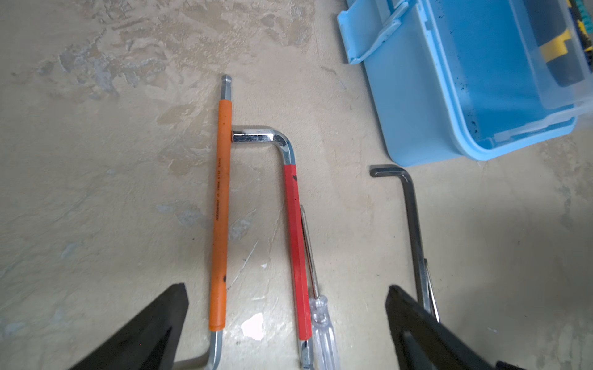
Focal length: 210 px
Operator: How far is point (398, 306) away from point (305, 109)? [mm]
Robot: 155 millimeters
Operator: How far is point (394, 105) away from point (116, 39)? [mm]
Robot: 231 millimeters
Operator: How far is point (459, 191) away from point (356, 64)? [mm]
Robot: 173 millimeters
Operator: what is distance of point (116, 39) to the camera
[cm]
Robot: 15.8 centimeters
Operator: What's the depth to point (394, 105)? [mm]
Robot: 184 millimeters
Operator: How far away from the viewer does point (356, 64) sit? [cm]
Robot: 21.5 centimeters
